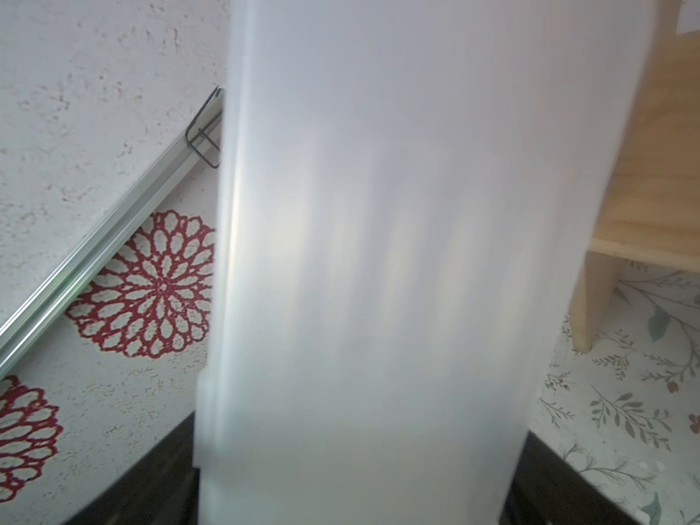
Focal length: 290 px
larger camera distance point [152, 247] or point [166, 37] - Point [152, 247].
camera-to-point [150, 272] distance - 0.406 metres.
Euclidean point [140, 70]–point [150, 272] - 0.233 metres.
depth of point [110, 50] - 0.316 metres.
farther object (point [183, 427] | point [682, 161]) - Point [682, 161].
